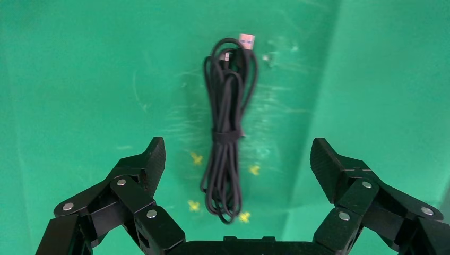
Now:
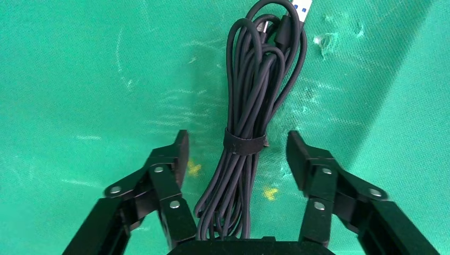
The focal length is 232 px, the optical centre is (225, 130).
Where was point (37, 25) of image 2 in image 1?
[82, 78]
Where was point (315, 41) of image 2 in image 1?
[264, 58]
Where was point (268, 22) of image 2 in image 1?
[227, 53]
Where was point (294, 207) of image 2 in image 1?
[273, 177]
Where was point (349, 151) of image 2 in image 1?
[304, 130]
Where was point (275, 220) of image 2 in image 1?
[261, 189]
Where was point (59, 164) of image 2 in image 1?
[105, 168]
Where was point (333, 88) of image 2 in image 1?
[284, 89]
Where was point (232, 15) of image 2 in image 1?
[205, 51]
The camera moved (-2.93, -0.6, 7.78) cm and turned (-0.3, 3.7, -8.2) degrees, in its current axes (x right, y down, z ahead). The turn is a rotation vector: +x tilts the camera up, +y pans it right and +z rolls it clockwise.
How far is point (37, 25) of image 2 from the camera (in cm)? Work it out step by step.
Match in image 1: (82, 78)
Lens distortion: small
Without the rotation = (82, 78) rotated by (0.3, -3.7, 8.2) degrees = (70, 53)
Disparity in x = 70 - 37 = 33 px
Pixels from centre = 70 - 225 = -155 px
Depth = (focal length * move right - pixels from centre * move ahead) / disparity = (232 * (-2.93) - (-155) * 7.78) / 33 = (-679.76 - (-1205.9)) / 33 = 526.14 / 33 = 15.9 cm
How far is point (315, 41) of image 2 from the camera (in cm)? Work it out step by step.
Match in image 1: (264, 58)
Lens distortion: small
Without the rotation = (264, 58) rotated by (0.3, -3.7, 8.2) degrees = (259, 63)
Disparity in x = 259 - 315 = -56 px
Pixels from centre = 259 - 225 = 34 px
Depth = (focal length * move right - pixels from centre * move ahead) / disparity = (232 * (-2.93) - 34 * 7.78) / (-56) = (-679.76 - 264.52) / (-56) = -944.28 / (-56) = 16.9 cm
